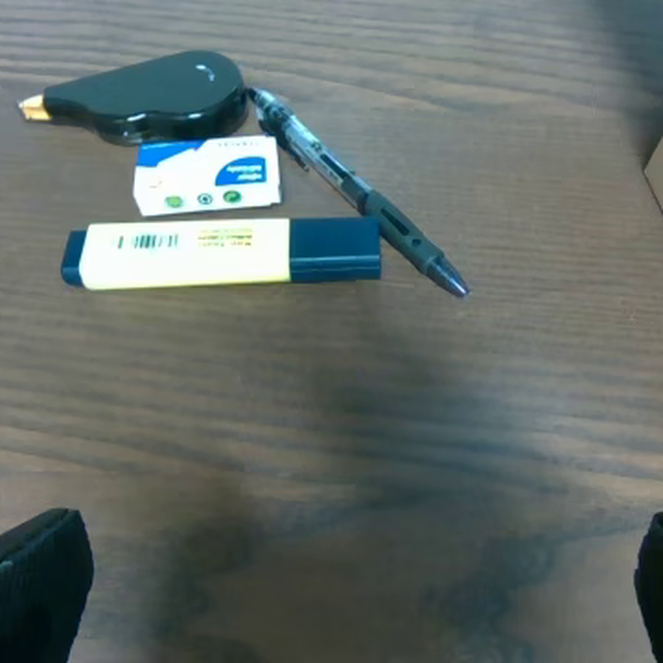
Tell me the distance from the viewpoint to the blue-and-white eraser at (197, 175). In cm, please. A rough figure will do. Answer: ~23 cm
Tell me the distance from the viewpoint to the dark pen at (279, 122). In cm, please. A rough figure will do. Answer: ~26 cm
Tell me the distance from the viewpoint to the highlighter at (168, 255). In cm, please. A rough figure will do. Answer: ~21 cm
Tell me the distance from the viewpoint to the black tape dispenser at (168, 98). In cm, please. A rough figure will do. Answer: ~25 cm
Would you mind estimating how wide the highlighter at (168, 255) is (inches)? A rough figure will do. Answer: ~1 in
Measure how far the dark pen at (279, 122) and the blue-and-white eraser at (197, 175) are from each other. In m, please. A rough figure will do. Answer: ~0.05 m
